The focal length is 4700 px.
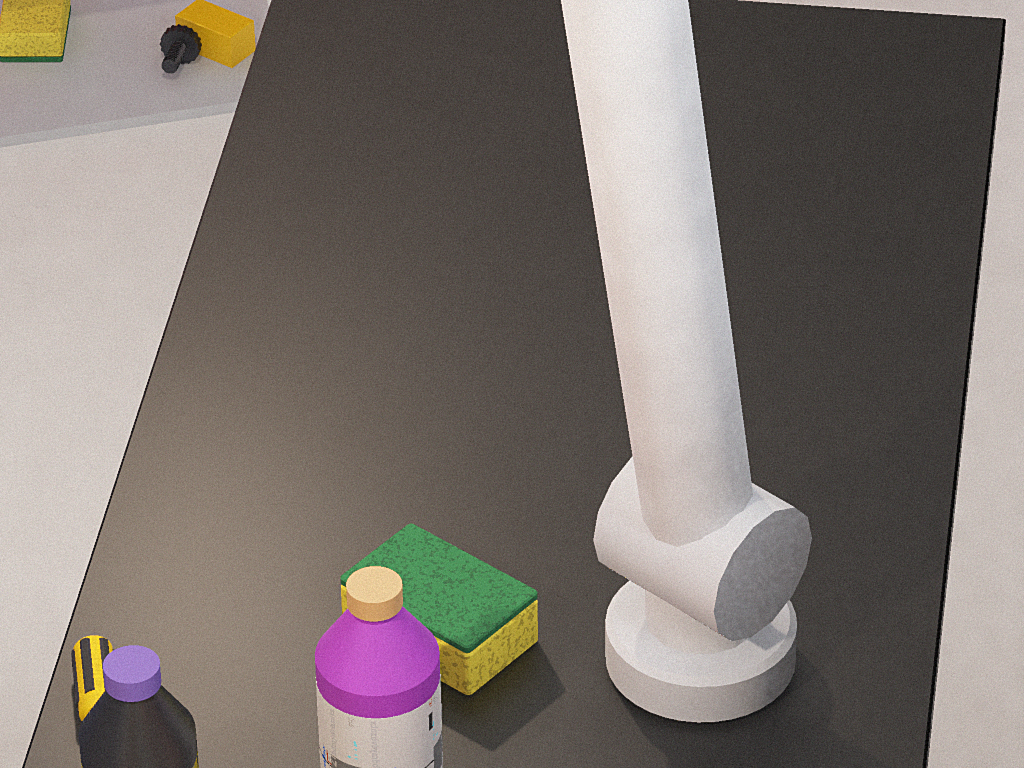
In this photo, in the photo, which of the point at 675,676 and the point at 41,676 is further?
the point at 41,676

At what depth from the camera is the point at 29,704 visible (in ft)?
12.281

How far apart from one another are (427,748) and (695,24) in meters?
0.809

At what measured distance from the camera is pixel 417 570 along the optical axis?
271.2 centimetres

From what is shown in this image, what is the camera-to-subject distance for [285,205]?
3.057 metres

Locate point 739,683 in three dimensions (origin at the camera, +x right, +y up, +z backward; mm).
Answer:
(128, -169, -2646)

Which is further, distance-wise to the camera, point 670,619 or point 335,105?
point 335,105

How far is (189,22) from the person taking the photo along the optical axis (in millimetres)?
4413

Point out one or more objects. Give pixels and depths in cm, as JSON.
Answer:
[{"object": "sponge", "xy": [458, 605], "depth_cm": 268.8}]

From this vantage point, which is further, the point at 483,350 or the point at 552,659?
the point at 483,350

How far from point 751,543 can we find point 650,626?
0.103 metres

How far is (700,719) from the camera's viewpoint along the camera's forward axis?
8.721 feet

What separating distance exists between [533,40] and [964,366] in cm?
44.9

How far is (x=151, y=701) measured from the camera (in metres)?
2.476

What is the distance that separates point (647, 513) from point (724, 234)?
1.491ft

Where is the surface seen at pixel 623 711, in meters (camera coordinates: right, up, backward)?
(0.063, -0.186, -2.673)

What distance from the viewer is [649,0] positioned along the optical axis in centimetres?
232.4

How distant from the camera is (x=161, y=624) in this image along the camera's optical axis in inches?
107.75
